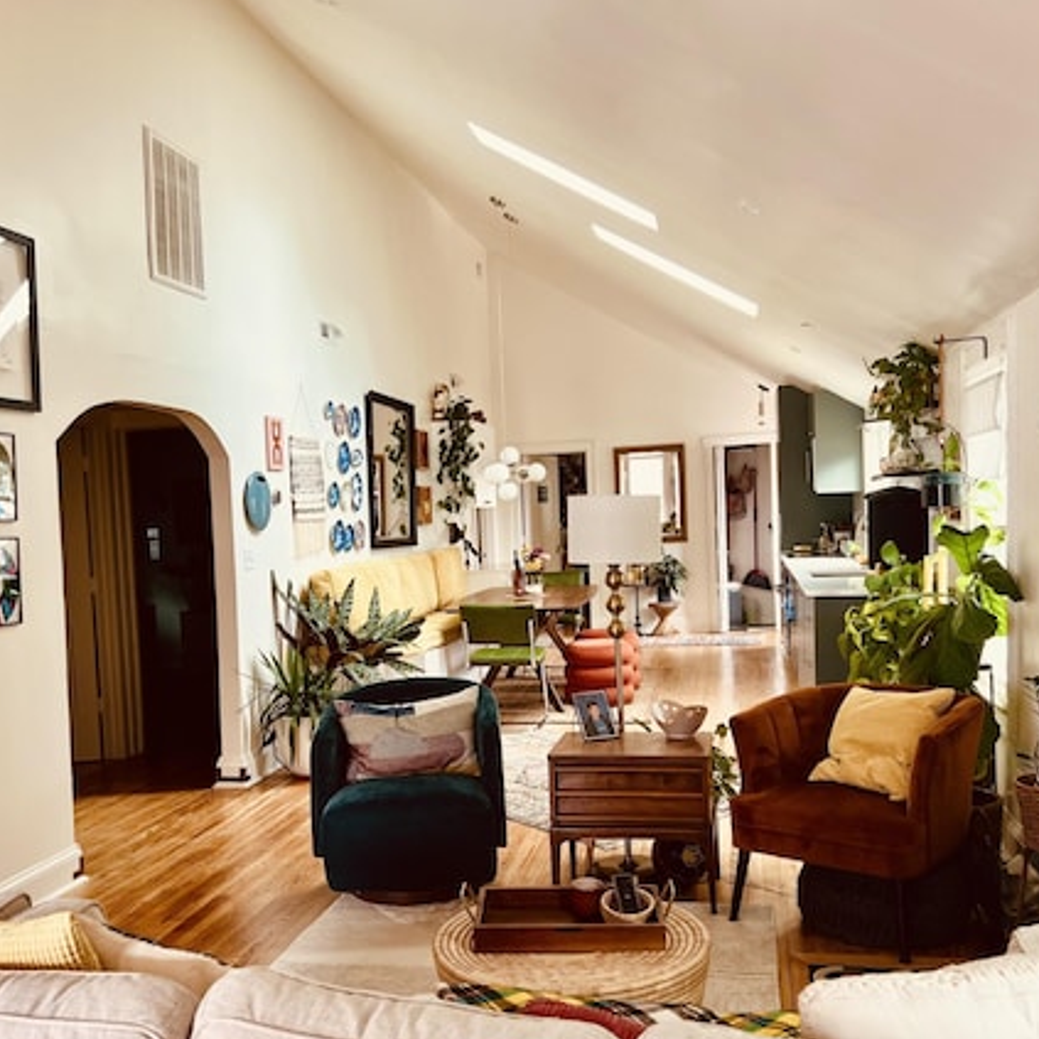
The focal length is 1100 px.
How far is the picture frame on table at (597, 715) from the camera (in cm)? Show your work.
Endpoints: (594, 690), (594, 740)
Real size ≈ 18.9 cm
Apparent size = 740 − 690 = 50 px
Depth = focal length × real size / apparent size = 1100 × 18.9 / 50 = 415.8 cm
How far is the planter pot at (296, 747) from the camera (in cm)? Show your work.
Endpoints: (303, 717), (303, 778)
Real size ≈ 35.4 cm
Apparent size = 778 − 717 = 61 px
Depth = focal length × real size / apparent size = 1100 × 35.4 / 61 = 638.4 cm
